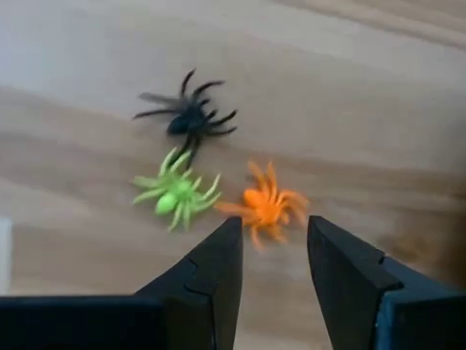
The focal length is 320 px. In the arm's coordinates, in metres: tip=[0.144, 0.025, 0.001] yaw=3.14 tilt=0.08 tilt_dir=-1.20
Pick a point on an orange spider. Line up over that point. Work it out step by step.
Orange spider: pixel (268, 202)
Going straight down, the gripper lands at: (278, 211)
Error right in the picture ≈ -0.004 m
Error up in the picture ≈ 0.003 m
Picture right, in the arm's axes = (cos(yaw), sin(yaw)) = (cos(3.14), sin(3.14)) = (-1.000, 0.002)
Picture up, in the arm's axes = (-sin(yaw), cos(yaw)) = (-0.002, -1.000)
Move = error right × picture right + error up × picture up = -0.004 × (-1.000, 0.002) + 0.003 × (-0.002, -1.000) = (0.004, -0.003) m
New position = tip + move = (0.144, 0.025) + (0.004, -0.003) = (0.148, 0.022) m
Distance to move = √(0.004² + (-0.003)²) = 0.005 m
Already lined up (within 0.02 m)? 0.005 < 0.02, so yes
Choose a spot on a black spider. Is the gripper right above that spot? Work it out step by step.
Black spider: pixel (190, 122)
Going straight down, the gripper lands at: (278, 211)
Error right in the picture ≈ -0.033 m
Error up in the picture ≈ 0.034 m
Picture right, in the arm's axes = (cos(yaw), sin(yaw)) = (cos(3.14), sin(3.14)) = (-1.000, 0.002)
Picture up, in the arm's axes = (-sin(yaw), cos(yaw)) = (-0.002, -1.000)
Move = error right × picture right + error up × picture up = -0.033 × (-1.000, 0.002) + 0.034 × (-0.002, -1.000) = (0.033, -0.034) m
New position = tip + move = (0.144, 0.025) + (0.033, -0.034) = (0.177, -0.009) m
Distance to move = √(0.033² + (-0.034)²) = 0.047 m
Lined up (within 0.02 m)? 0.047 ≥ 0.02, so no
